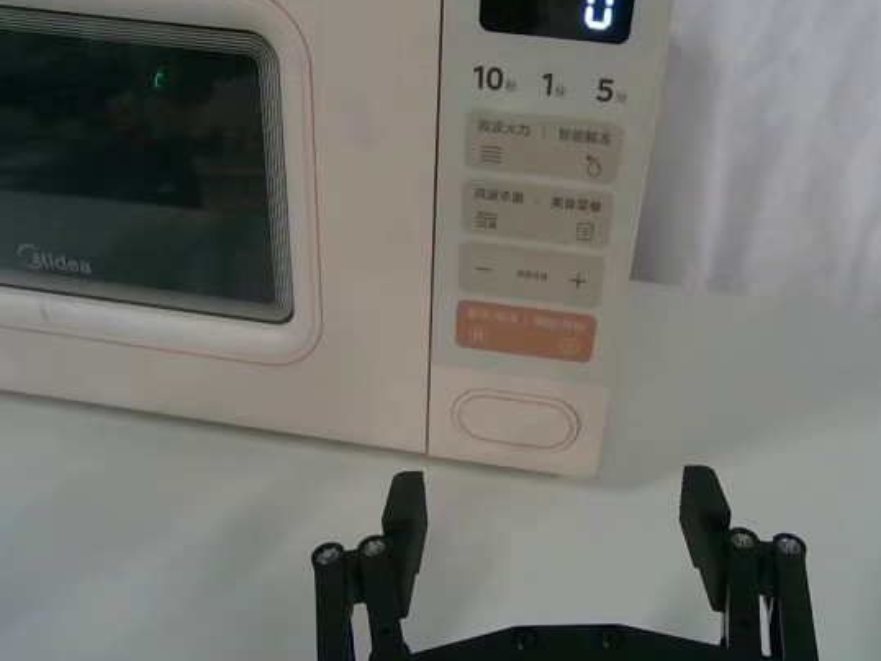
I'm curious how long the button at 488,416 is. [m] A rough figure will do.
0.06 meters

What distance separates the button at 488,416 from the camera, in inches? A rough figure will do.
12 inches

